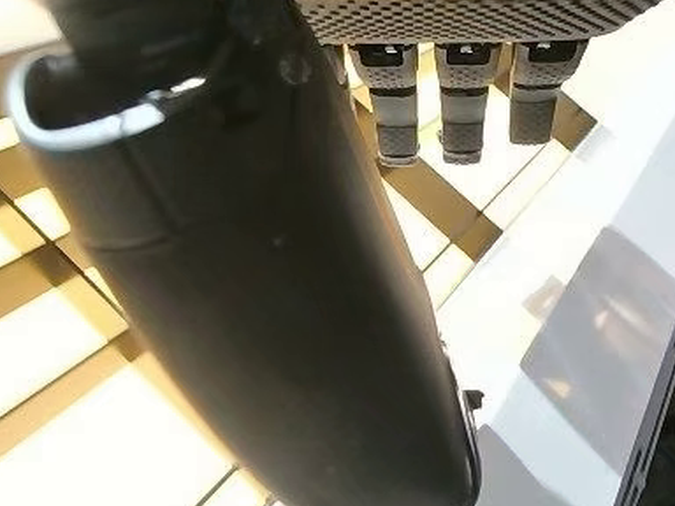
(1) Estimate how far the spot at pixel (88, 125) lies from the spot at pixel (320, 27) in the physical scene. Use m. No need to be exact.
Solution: 0.04 m
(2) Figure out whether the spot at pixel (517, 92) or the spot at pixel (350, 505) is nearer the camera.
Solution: the spot at pixel (350, 505)
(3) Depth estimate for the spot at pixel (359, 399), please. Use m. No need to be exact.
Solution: 0.07 m
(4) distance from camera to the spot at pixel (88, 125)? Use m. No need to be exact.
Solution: 0.05 m
